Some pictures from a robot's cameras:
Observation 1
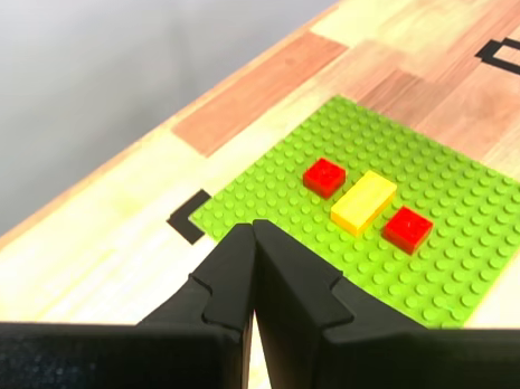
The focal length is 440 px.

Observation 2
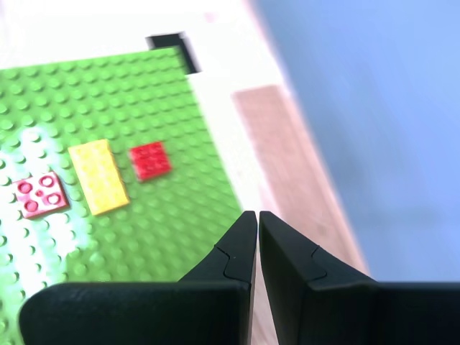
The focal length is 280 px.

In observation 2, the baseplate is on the left.
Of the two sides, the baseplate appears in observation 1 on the right.
